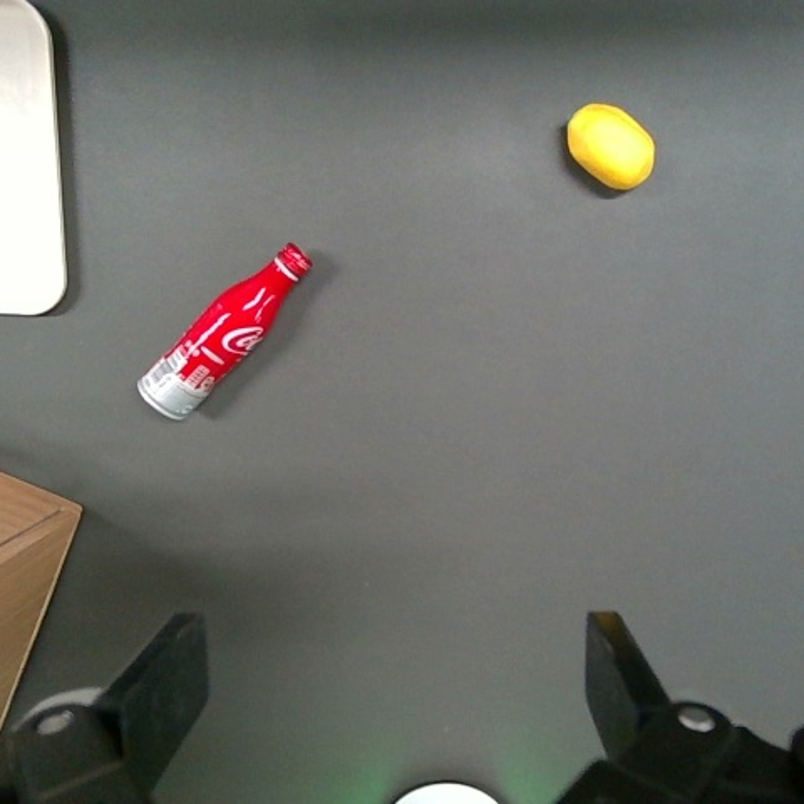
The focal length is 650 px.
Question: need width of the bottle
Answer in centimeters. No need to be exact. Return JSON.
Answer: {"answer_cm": 5}

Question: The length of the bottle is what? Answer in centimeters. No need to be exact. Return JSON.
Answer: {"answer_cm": 20}

